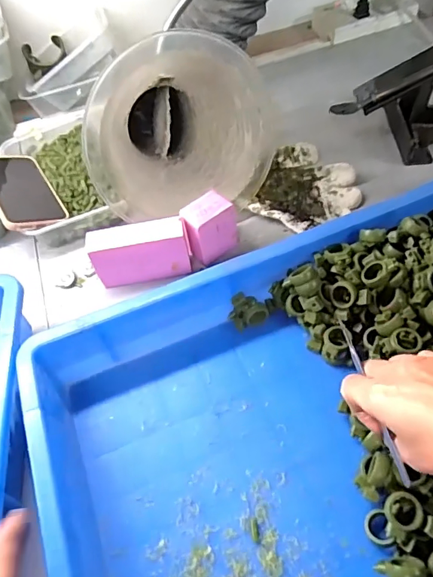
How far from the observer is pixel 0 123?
724 mm

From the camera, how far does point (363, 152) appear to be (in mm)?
678

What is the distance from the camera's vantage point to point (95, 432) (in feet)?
1.414

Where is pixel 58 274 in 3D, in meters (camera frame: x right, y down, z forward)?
(-0.197, -0.018, 0.567)

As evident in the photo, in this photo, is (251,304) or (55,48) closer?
(251,304)

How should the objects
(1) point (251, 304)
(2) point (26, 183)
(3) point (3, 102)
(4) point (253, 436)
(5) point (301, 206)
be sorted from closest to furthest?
(4) point (253, 436) → (1) point (251, 304) → (5) point (301, 206) → (3) point (3, 102) → (2) point (26, 183)

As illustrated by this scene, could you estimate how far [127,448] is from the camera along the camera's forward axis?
1.389ft

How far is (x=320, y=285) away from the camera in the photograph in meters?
0.452

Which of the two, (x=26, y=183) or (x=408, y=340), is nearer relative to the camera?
(x=408, y=340)

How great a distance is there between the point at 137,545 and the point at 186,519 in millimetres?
44

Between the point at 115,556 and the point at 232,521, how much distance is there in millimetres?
100

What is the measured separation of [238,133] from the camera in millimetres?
562

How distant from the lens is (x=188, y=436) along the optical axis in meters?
0.427

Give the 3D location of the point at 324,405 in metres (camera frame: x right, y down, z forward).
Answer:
(0.101, 0.109, 0.424)

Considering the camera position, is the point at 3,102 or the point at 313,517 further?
the point at 3,102

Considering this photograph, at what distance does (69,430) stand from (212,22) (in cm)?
54.8

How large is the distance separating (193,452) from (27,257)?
0.345 m

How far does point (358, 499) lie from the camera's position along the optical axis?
37.7 cm

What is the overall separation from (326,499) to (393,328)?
0.530 feet

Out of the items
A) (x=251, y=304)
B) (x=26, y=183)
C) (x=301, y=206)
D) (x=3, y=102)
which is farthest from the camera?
(x=26, y=183)

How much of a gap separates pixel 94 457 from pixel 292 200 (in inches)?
15.19

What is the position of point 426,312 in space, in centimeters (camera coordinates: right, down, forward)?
(19.2, 2.2, 41.5)

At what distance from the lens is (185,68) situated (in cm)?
53.5
